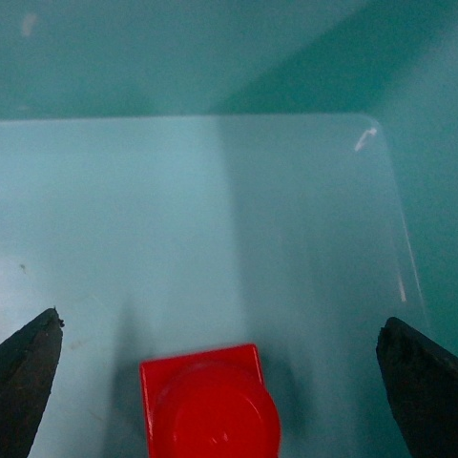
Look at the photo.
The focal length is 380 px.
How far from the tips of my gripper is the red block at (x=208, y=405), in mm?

23 mm.

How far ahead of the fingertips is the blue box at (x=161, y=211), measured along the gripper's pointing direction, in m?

0.055 m.

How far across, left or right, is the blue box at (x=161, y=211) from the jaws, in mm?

19 mm to the left.

